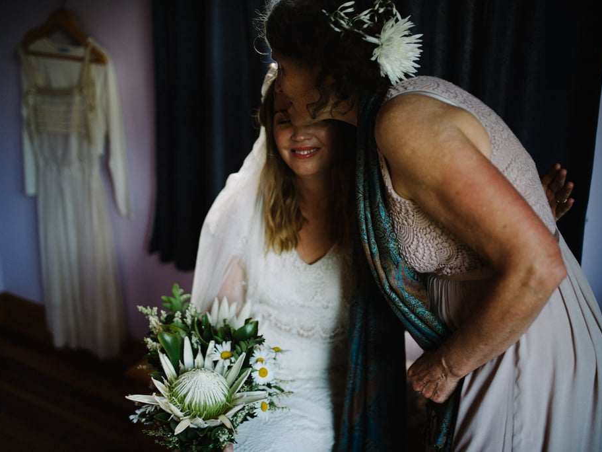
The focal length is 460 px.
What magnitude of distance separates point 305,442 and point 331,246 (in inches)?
22.1

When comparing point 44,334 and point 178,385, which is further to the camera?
point 44,334

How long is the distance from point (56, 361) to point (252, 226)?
2086 millimetres

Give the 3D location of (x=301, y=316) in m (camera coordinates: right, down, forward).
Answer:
(0.00, 0.28, 1.44)

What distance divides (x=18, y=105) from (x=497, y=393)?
3.08 meters

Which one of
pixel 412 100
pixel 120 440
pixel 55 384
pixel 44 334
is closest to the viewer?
pixel 412 100

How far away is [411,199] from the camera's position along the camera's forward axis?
85 centimetres

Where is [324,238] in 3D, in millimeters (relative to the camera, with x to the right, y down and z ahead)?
(75, 39, 1455)

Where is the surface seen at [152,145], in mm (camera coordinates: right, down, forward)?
(-791, -432, 2477)

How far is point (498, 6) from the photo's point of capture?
1282 mm

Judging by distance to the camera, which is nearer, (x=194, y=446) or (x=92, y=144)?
(x=194, y=446)

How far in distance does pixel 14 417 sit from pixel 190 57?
6.55 feet

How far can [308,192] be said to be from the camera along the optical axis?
1455 mm

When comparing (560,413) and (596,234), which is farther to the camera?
(596,234)

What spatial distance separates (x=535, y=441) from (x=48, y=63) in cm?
282

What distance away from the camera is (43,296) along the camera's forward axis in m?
3.05

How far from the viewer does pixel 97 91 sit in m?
2.45

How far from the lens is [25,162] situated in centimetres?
272

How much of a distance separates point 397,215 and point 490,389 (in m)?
0.38

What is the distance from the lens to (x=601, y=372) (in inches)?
34.5

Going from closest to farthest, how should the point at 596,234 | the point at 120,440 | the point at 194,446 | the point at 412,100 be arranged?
the point at 412,100 < the point at 194,446 < the point at 596,234 < the point at 120,440

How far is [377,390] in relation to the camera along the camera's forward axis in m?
1.20

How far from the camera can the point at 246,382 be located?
1.13 meters
